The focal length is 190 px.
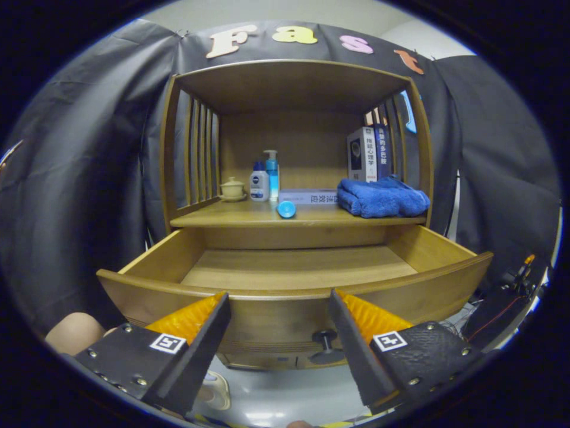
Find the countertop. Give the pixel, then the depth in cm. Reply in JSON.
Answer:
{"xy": [230, 219], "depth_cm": 36.9}

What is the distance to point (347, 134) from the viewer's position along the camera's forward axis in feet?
2.073

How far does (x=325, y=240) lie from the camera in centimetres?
47.0

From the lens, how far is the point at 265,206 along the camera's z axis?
501 mm

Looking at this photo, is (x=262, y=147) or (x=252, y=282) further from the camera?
(x=262, y=147)

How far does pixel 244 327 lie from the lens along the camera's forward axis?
0.148 m

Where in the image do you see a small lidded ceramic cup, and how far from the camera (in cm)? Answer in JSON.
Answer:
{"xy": [232, 189], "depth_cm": 59.4}

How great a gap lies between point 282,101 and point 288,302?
2.081 feet

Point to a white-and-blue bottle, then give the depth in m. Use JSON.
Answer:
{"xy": [259, 183], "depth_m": 0.586}

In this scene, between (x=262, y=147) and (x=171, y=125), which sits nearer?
(x=171, y=125)

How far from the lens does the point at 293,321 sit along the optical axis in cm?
14.8

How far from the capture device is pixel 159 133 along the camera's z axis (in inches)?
23.79

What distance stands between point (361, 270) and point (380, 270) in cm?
4.3

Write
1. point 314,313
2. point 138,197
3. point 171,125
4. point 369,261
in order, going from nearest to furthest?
point 314,313 → point 171,125 → point 369,261 → point 138,197

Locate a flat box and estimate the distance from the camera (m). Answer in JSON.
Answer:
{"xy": [307, 196], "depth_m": 0.519}

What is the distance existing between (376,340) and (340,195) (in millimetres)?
405

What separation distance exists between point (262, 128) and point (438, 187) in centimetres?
91.2

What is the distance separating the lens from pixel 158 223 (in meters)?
0.660

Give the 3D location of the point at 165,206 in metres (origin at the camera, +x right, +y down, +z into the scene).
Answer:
(-0.242, -0.020, 0.342)

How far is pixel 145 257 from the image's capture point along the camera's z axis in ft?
0.750

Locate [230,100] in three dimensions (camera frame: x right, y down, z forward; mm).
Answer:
(-167, -408, 493)

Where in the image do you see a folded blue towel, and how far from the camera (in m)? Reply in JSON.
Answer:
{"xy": [382, 198], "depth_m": 0.327}
